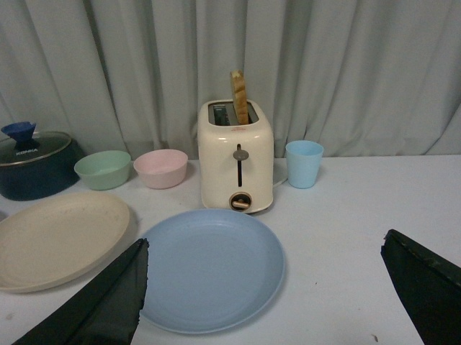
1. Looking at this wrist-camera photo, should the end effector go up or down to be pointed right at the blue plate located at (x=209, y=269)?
Down.
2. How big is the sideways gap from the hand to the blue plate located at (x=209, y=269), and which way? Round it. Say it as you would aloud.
Four centimetres to the left.
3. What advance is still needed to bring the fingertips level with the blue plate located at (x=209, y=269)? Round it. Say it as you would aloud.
Twenty-two centimetres.
